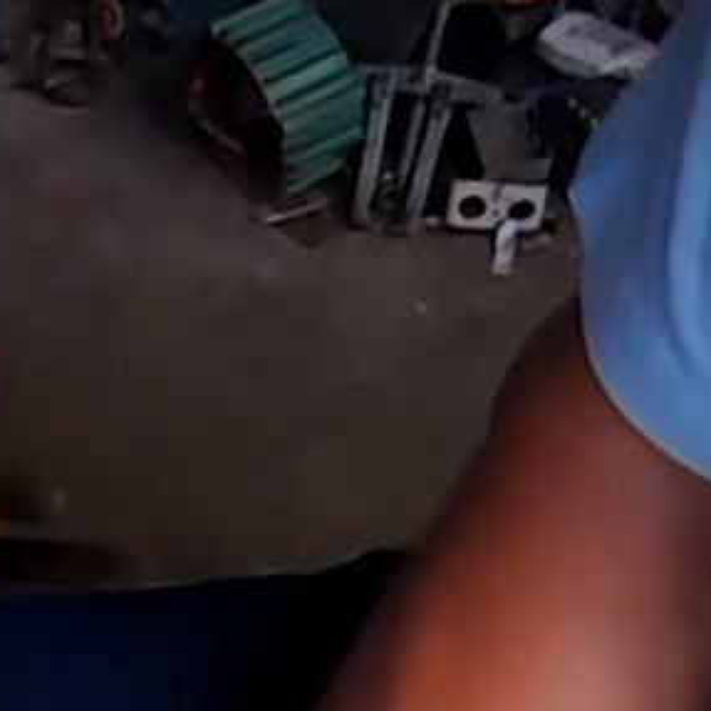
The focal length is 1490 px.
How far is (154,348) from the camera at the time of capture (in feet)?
4.169

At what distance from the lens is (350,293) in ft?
4.408

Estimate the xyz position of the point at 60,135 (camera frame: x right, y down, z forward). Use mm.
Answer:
(-314, -235, 1577)

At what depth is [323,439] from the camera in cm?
121.1

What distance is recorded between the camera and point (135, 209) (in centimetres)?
147.5

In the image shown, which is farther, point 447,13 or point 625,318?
point 447,13

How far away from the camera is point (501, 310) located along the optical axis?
1320 millimetres

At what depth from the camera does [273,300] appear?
133.9 centimetres

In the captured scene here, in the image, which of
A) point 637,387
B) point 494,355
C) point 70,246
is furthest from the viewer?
point 70,246

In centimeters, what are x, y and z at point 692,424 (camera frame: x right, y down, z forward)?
(8.0, 1.6, 35.9)

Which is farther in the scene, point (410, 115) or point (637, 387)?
point (410, 115)

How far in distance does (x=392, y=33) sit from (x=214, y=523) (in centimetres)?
52.2

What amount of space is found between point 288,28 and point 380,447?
41.1 cm

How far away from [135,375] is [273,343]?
0.426 ft

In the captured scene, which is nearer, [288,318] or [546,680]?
[546,680]

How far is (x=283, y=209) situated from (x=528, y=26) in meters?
0.369

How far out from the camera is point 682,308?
1.123 feet

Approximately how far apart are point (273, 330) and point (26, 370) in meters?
0.219

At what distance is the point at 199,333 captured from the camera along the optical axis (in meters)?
1.295

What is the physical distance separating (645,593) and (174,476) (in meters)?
0.803

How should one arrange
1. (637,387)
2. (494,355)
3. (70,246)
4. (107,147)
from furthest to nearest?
(107,147) > (70,246) > (494,355) > (637,387)

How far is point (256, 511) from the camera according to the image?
113.1cm

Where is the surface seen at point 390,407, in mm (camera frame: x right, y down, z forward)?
(28, 43, 1234)
